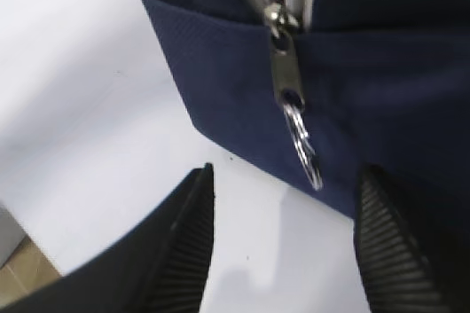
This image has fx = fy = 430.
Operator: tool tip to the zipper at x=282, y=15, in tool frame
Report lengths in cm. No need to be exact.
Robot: right by 0 cm, then up by 5 cm, then forward by 0 cm
